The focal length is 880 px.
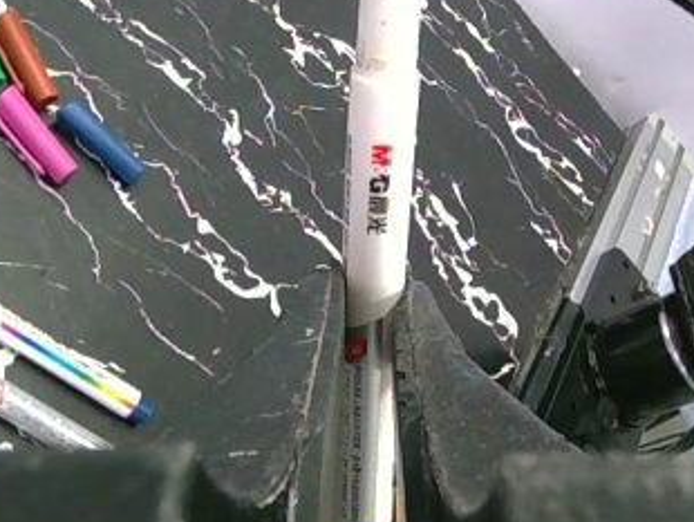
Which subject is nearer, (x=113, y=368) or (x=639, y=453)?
(x=113, y=368)

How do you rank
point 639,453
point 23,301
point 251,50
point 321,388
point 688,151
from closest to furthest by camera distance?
point 321,388 → point 23,301 → point 251,50 → point 639,453 → point 688,151

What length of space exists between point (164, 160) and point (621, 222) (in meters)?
0.366

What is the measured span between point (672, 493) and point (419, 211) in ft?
1.514

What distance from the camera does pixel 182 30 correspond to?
0.432 metres

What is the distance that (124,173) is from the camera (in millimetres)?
371

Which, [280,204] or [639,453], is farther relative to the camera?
[639,453]

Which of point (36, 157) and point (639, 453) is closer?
point (36, 157)

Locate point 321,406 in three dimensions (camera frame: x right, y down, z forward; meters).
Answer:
(-0.003, 0.015, 0.096)

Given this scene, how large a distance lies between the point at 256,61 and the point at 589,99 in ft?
1.076

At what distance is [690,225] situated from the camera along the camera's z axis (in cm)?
69.8

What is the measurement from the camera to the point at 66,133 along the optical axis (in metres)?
0.366

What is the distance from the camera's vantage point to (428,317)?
127 millimetres

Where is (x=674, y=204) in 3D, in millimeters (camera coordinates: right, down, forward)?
(264, -45, 695)

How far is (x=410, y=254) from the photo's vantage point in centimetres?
47.4

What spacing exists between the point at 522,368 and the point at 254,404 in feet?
1.365

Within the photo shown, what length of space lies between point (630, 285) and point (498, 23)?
0.704 ft

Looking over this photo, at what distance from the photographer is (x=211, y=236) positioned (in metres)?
0.394

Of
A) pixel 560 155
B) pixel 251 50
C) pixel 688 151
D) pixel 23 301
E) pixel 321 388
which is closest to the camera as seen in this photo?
pixel 321 388

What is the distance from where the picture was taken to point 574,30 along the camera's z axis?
2.313 feet

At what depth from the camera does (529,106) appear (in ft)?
2.026

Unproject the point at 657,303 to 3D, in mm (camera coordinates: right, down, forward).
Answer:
(175, 24, 493)

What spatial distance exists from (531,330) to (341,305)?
15.64 inches
